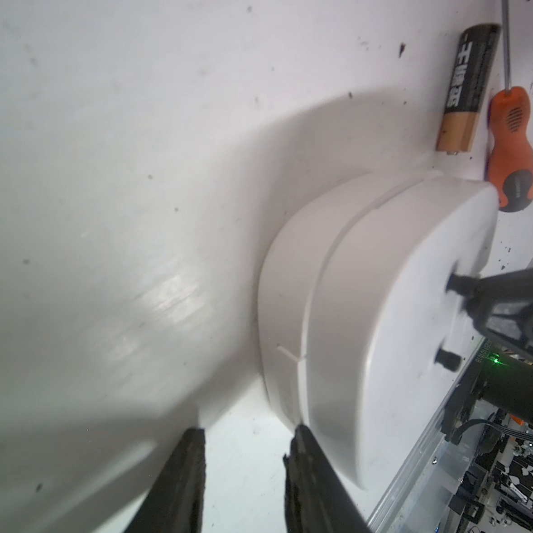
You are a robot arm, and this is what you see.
In the wrist cam, what up/down offset separates the end effector's pointing axis from the screwdriver at pixel (514, 170)?
A: down 0.05 meters
B: up 0.05 meters
B
can u tell if the screwdriver at pixel (514, 170) is left or right of gripper
A: right
B: left
A
Say the move that gets the fingers lined up with the black-and-copper battery at pixel (477, 42).
A: right 0.10 meters / up 0.11 meters
B: left 0.10 meters / down 0.11 meters
C: right 0.10 meters / down 0.11 meters
D: left 0.10 meters / up 0.11 meters
A
